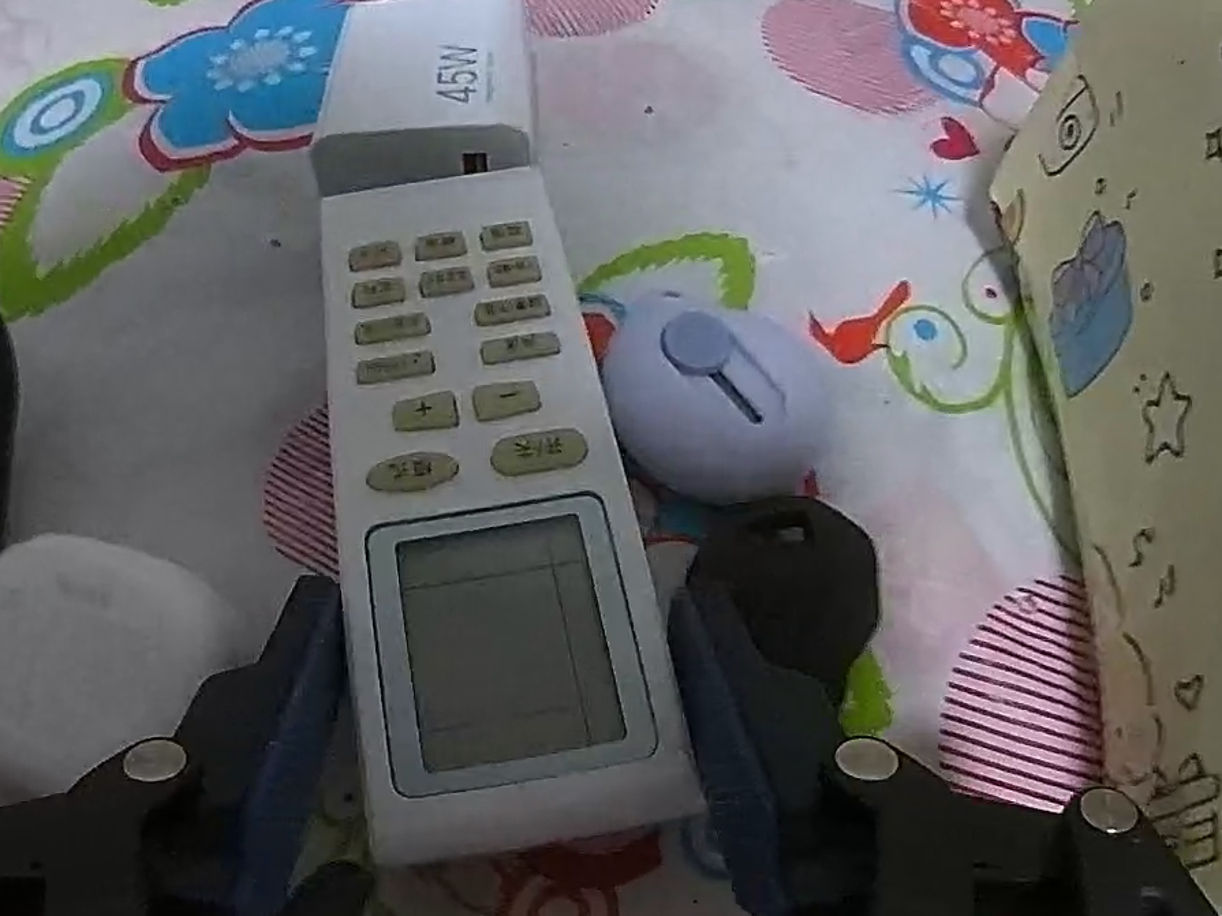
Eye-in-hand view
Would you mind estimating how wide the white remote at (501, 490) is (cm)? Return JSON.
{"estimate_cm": 4.2}

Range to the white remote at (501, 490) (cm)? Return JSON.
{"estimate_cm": 12.1}

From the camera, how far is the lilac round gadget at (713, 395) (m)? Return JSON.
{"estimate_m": 0.141}

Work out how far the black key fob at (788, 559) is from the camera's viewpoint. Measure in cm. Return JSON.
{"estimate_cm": 12.8}

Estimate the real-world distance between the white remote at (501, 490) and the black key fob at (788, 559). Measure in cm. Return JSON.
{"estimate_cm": 4.8}

